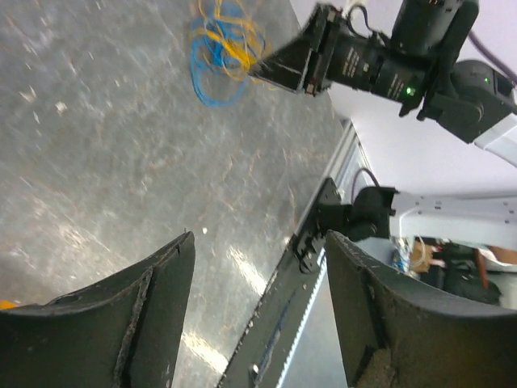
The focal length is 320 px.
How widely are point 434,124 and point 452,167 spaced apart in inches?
5.12

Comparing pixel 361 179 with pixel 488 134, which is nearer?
pixel 488 134

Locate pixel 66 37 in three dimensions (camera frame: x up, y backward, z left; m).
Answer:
(0.146, -0.291, 0.183)

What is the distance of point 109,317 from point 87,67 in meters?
0.31

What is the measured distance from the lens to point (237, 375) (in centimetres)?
42.3

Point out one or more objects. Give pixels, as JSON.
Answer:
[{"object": "cables", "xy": [219, 49]}]

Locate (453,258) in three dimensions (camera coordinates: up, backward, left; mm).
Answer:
(-649, -3211, -1943)

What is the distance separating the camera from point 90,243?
0.29m

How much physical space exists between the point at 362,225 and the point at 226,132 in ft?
0.88

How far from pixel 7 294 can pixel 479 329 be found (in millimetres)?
309

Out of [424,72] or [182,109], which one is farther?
[182,109]

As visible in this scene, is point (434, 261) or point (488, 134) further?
point (434, 261)

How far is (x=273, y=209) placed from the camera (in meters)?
0.52

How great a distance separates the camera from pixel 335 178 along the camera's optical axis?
0.70 metres

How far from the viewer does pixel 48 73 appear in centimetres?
27.6

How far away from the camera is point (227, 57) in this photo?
457 mm

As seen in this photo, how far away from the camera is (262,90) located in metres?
0.52

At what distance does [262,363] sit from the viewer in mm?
462
